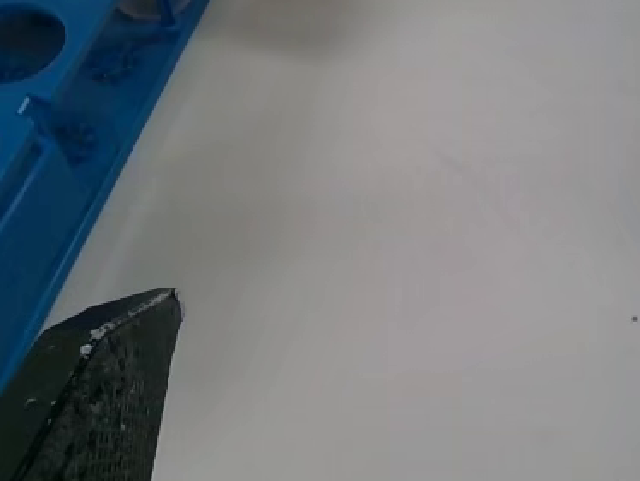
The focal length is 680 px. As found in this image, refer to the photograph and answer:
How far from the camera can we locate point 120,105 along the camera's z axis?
0.22m

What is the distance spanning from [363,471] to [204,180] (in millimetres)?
100

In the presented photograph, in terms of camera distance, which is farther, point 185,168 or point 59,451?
point 185,168

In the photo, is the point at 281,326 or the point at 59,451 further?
the point at 281,326

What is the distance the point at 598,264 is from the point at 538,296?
22 mm

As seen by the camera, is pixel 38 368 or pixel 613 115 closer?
pixel 38 368

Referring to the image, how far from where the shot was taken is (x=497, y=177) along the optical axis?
20.9 centimetres

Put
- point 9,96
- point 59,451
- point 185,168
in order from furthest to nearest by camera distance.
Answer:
point 185,168, point 9,96, point 59,451

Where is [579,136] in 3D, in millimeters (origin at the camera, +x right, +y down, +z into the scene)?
(84, -34, 216)

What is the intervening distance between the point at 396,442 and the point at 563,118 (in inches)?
4.79

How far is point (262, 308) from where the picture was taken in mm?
187

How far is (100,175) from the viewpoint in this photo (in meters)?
0.21

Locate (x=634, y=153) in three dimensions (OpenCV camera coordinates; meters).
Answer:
(0.101, -0.028, 0.212)

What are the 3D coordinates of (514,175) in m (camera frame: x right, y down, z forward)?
(0.061, -0.020, 0.209)

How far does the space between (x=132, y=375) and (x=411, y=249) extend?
0.12 metres

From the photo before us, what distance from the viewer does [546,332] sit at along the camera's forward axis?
18.1 centimetres

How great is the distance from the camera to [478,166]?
21.1 cm

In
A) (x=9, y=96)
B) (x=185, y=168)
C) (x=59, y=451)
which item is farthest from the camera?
(x=185, y=168)

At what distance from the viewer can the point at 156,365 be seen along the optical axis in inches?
3.58

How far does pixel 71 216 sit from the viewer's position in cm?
19.0

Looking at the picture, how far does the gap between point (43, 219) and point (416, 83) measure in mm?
126

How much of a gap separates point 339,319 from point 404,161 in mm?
58

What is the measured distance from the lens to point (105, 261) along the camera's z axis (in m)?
0.20
